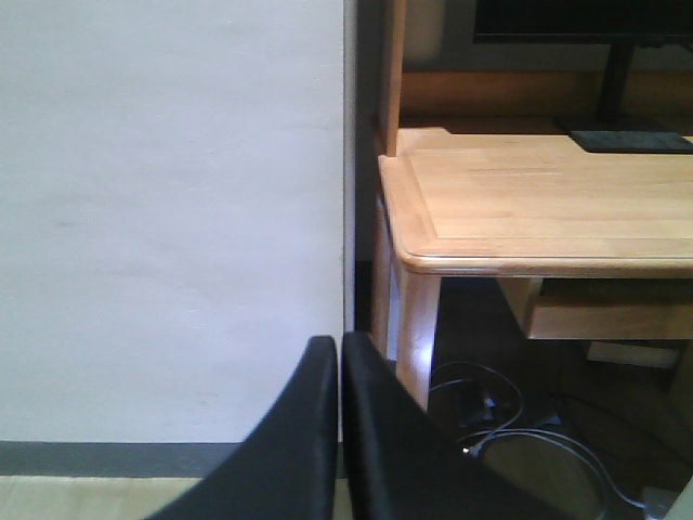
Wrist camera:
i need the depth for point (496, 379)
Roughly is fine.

145 centimeters

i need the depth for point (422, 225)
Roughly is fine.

61 centimeters

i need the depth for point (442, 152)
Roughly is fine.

83 centimeters

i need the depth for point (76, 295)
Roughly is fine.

92 centimeters

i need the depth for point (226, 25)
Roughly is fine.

71 centimeters

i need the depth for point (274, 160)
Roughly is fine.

80 centimeters

